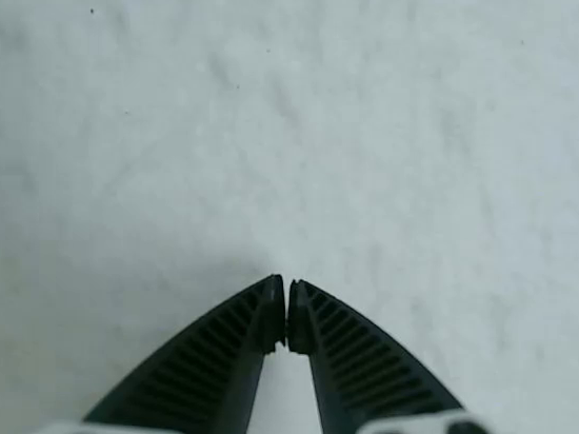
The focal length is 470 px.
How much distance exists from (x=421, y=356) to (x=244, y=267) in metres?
0.06

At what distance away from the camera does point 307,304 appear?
0.12 meters

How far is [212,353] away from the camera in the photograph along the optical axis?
100 mm

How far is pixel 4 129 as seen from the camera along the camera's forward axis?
0.14 meters

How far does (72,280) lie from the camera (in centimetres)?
13.7

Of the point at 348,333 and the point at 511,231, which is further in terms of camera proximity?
the point at 511,231

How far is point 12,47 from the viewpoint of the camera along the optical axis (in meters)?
0.14

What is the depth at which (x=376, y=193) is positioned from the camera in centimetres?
14.6

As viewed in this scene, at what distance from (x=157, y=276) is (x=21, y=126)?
5.6cm

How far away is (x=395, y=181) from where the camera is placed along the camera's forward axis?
0.15 m

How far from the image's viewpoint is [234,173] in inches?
5.63

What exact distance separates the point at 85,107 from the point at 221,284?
0.06m

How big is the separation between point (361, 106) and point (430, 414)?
9.5 cm

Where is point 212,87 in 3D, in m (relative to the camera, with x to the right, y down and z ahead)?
(-0.023, -0.038, 0.144)

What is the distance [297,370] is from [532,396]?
0.07 metres

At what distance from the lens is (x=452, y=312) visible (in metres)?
0.15

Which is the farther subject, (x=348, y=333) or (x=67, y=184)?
(x=67, y=184)

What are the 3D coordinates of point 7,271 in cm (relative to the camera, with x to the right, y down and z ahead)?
(-7.7, 1.5, 13.6)

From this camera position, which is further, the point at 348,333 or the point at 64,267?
the point at 64,267

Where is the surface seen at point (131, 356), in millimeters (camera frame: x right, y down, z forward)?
(-44, 39, 137)

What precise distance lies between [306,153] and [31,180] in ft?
0.26
